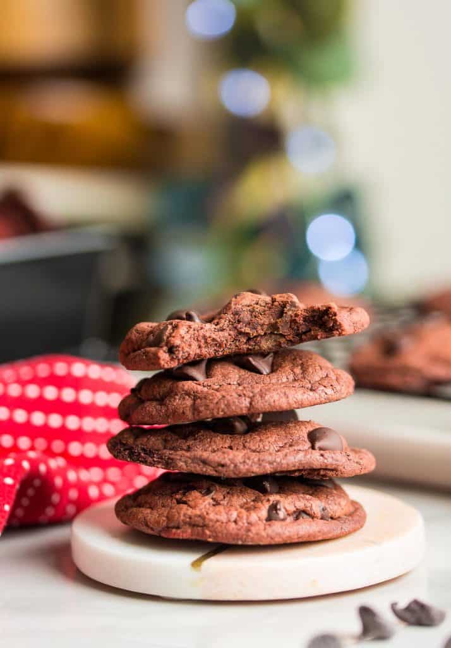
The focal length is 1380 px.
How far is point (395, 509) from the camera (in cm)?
42.5
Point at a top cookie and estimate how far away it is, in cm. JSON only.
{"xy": [235, 331], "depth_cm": 39.7}
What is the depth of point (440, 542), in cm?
43.3
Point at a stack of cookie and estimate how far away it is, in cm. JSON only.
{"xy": [240, 425], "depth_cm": 39.9}
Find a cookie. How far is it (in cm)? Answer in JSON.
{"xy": [244, 450], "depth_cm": 39.3}
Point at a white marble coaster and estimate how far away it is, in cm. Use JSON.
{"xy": [250, 563], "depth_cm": 38.0}
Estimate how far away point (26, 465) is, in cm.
44.2
